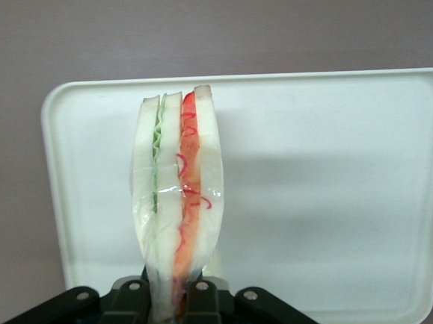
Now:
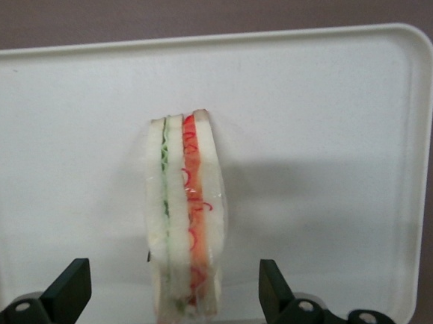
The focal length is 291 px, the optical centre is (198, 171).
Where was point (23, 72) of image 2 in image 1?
[108, 97]
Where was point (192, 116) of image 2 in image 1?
moved
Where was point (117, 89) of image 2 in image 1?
hidden
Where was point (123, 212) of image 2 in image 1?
hidden
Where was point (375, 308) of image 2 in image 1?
[397, 305]
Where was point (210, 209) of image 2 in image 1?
moved
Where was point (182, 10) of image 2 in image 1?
[247, 49]
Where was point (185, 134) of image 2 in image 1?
moved
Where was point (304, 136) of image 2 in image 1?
[344, 158]
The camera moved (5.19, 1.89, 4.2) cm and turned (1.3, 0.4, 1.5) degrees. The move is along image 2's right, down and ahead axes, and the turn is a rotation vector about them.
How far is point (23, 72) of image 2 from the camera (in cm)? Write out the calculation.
Same point in image 1: (108, 97)
Lens distortion: small
With the camera's turn undone = (108, 97) rotated by (-1.3, -0.4, -1.5) degrees = (104, 106)
Disparity in x = 104 − 23 = 81 px
Pixels from centre = 104 − 198 = -94 px
Depth = (focal length × move right − pixels from centre × move ahead) ÷ disparity = (291 × 5.19 − (-94) × 4.2) ÷ 81 = (1510.29 − (-394.8)) ÷ 81 = 1905.09 ÷ 81 = 23.5 cm
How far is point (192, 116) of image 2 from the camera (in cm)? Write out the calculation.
Same point in image 1: it moved, so can't triangulate
Estimated depth ≈ 22.5 cm
